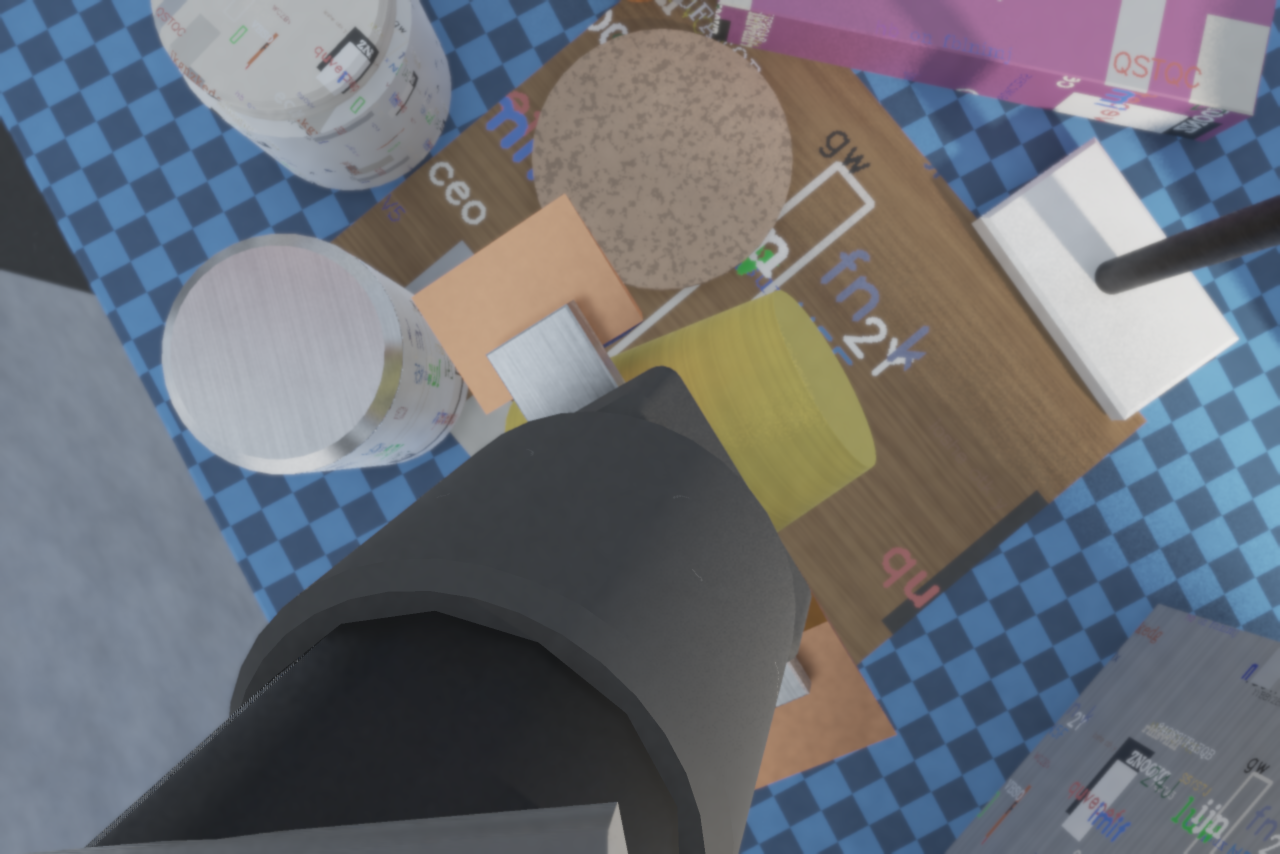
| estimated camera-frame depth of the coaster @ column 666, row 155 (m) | 0.409 |
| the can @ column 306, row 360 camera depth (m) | 0.290 |
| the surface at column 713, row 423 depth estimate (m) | 0.259 |
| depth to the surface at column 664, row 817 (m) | 0.128 |
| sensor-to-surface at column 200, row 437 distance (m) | 0.293 |
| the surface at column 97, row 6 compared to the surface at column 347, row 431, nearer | surface at column 347, row 431 |
